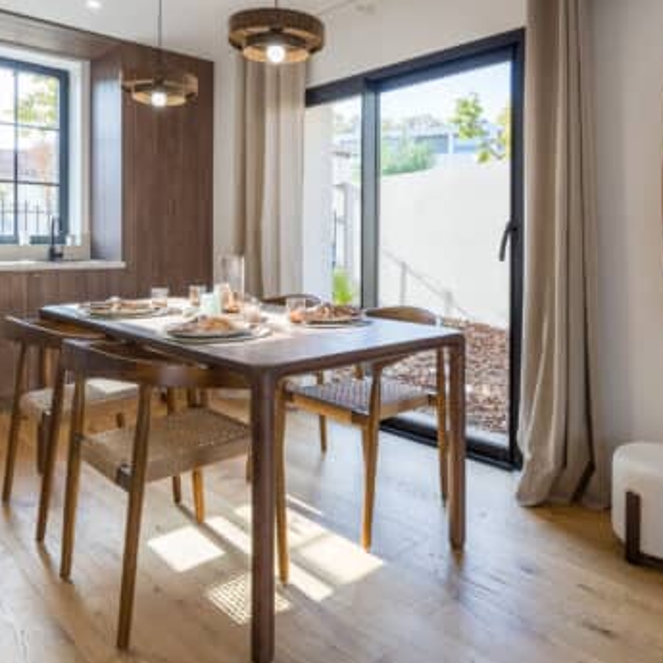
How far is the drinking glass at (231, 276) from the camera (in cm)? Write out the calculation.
Opposite edges: (233, 253), (234, 299)
Actual span ≈ 20.2 cm
Span in the image = sqrt((234 - 233)^2 + (299 - 253)^2) = 46 px
Focal length ≈ 630 px
Distance = focal length * actual span / span in the image = 630 * 20.2 / 46 = 276.7 cm
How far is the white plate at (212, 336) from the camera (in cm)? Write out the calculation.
Opposite edges: (168, 336), (270, 333)
Actual span ≈ 33.4 cm
Span in the image = sqrt((270 - 168)^2 + (336 - 333)^2) = 102 px
Distance = focal length * actual span / span in the image = 630 * 33.4 / 102 = 206.3 cm
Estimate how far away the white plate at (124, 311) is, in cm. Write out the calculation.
Opposite edges: (81, 310), (167, 313)
Actual span ≈ 36.2 cm
Span in the image = sqrt((167 - 81)^2 + (313 - 310)^2) = 86 px
Distance = focal length * actual span / span in the image = 630 * 36.2 / 86 = 265.2 cm
